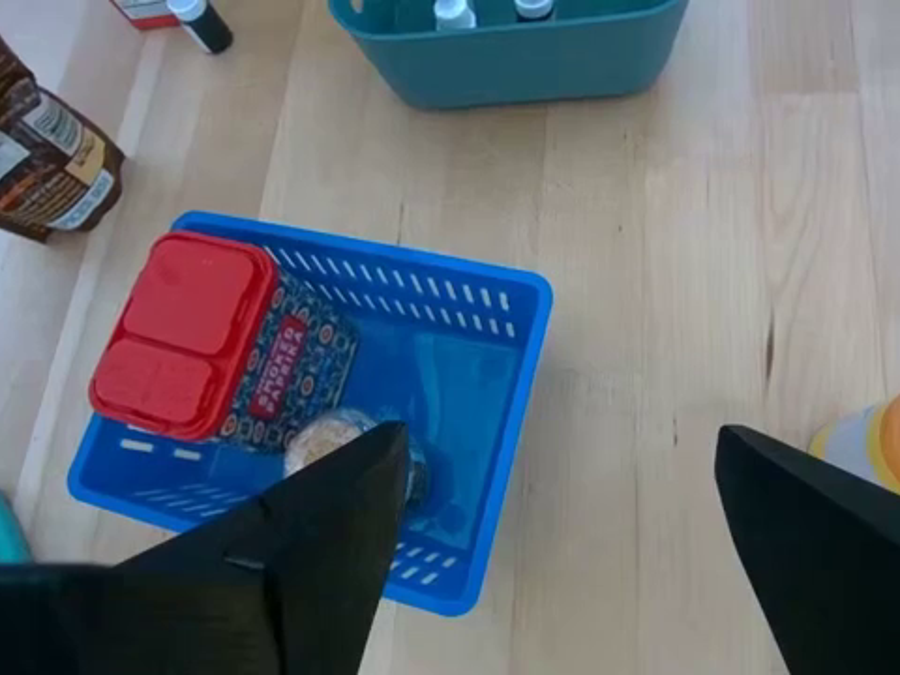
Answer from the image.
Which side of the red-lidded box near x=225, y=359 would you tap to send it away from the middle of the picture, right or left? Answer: Right.
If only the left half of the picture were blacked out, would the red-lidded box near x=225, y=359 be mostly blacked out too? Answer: Yes.
